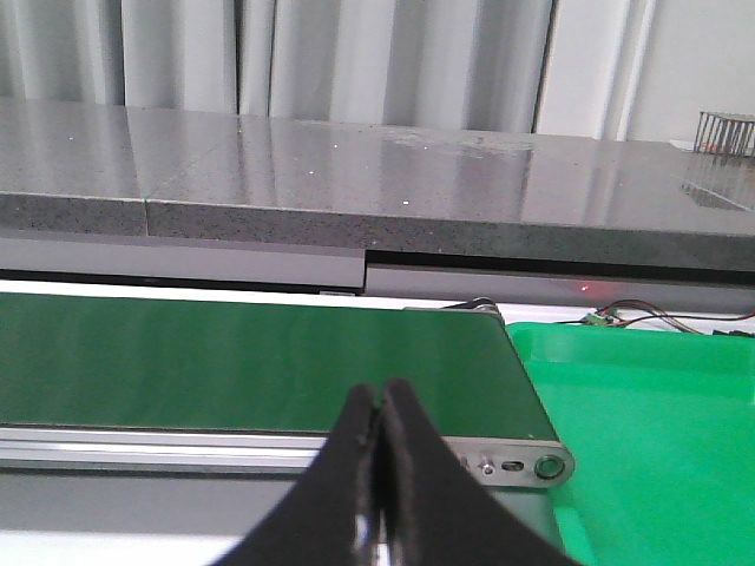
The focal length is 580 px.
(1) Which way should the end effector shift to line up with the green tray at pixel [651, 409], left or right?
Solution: right
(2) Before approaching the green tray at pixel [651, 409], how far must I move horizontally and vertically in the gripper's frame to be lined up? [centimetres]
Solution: right by 22 / down by 20
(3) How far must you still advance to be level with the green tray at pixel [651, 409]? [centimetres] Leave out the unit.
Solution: 30
